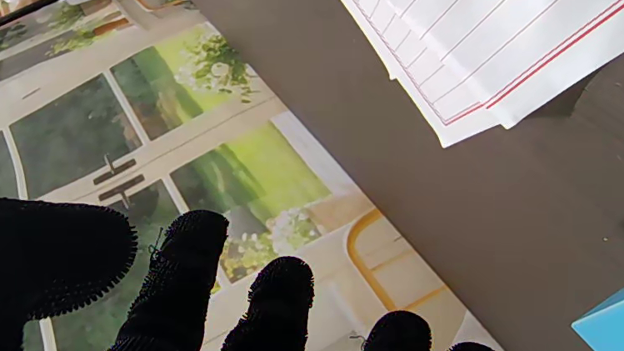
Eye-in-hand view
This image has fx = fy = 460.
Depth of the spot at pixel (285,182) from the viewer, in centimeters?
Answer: 61.2 cm
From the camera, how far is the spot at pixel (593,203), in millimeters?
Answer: 283 mm
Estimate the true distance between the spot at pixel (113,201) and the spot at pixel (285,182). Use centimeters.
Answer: 24.1 cm
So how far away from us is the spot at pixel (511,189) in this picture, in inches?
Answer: 13.4 in
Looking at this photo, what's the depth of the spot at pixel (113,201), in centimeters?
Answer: 60.1 cm
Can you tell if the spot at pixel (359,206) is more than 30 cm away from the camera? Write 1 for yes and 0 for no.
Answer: 1
